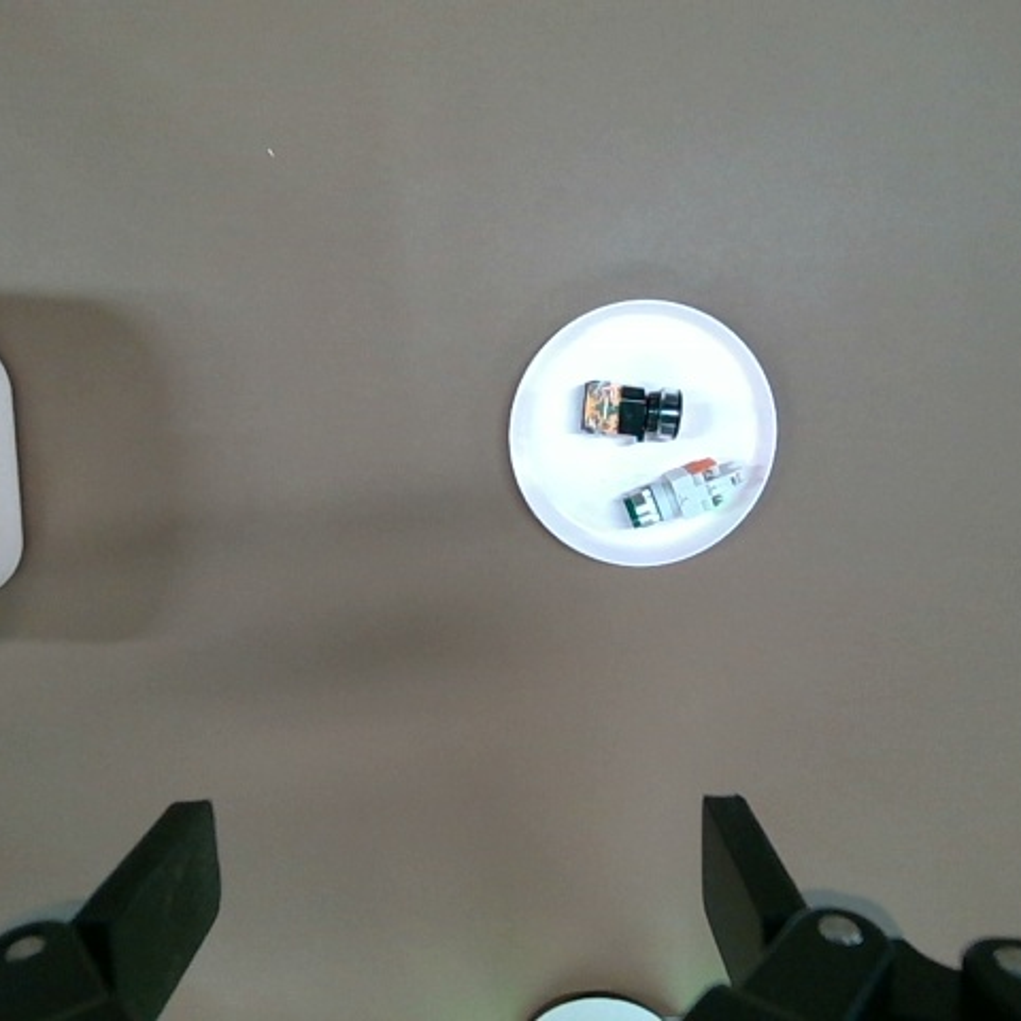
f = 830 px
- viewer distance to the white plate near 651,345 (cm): 56.7
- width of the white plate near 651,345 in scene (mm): 185
